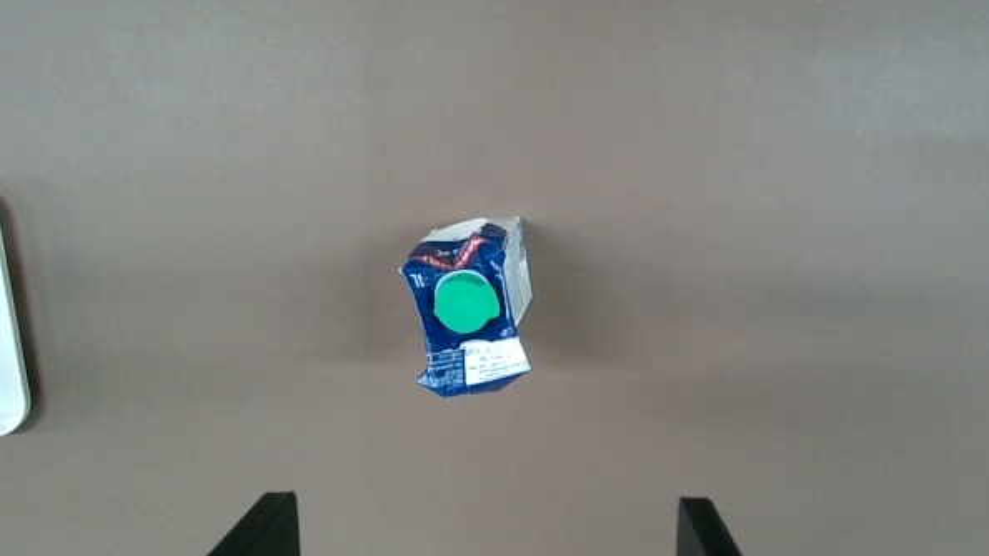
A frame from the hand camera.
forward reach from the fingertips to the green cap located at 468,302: 7 inches
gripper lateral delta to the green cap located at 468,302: 1 inch to the left
